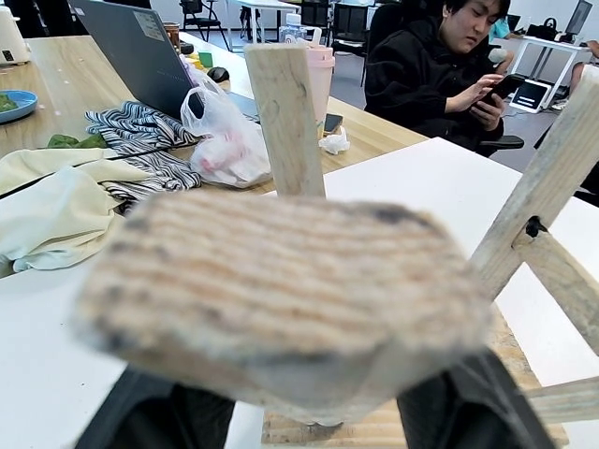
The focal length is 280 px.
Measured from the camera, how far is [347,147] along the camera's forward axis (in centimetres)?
56.5

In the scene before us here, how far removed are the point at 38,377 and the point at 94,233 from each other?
158 millimetres

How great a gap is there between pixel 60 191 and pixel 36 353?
167 millimetres

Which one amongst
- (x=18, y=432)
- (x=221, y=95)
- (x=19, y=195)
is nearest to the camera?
(x=18, y=432)

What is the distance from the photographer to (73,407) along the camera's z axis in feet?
0.703

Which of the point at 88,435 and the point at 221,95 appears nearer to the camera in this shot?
the point at 88,435

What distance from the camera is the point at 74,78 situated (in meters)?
0.697

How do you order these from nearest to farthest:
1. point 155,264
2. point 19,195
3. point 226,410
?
point 155,264 < point 226,410 < point 19,195

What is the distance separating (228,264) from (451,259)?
0.133ft

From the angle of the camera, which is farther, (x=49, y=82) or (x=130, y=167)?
(x=49, y=82)

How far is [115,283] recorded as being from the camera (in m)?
0.046

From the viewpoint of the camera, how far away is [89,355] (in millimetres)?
241

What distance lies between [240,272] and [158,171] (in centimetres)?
42.7

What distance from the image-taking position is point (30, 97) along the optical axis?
561 millimetres

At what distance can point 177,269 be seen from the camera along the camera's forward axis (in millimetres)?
48

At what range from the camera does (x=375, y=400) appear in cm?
6.5

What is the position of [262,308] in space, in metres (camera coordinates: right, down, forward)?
(-0.008, 0.011, 0.048)

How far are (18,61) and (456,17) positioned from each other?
51.95 inches

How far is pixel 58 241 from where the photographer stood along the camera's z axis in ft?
1.025

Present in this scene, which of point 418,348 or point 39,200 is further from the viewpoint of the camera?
point 39,200

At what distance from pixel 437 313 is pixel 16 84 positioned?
1.006m

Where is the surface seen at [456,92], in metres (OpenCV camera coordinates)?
(0.522, -0.544, 1.002)

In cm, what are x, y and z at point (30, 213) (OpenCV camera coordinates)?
(-29.1, -3.4, 29.4)
